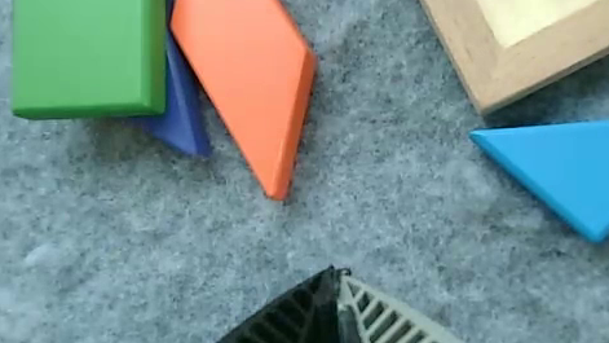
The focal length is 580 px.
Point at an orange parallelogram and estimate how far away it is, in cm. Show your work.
Pixel: (241, 38)
Edge pixels: (194, 73), (290, 17)
Size in the image = sqrt((290 - 194)**2 + (73 - 17)**2) = 111 px
True size ~ 2.5 cm
Distance from the camera = focal length * true size / size in the image = 580 * 2.5 / 111 = 13.1 cm
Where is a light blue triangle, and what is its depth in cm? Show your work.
Pixel: (598, 155)
Edge pixels: (593, 121), (602, 239)
Size in the image = sqrt((602 - 593)**2 + (239 - 121)**2) = 118 px
True size ~ 2.3 cm
Distance from the camera = focal length * true size / size in the image = 580 * 2.3 / 118 = 11.3 cm
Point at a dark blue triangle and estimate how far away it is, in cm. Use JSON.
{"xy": [179, 102], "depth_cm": 13.2}
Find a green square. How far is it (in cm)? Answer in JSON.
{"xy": [88, 35], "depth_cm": 12.8}
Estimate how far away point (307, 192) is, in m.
0.13
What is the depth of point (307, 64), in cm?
12.7
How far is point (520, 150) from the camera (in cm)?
11.5
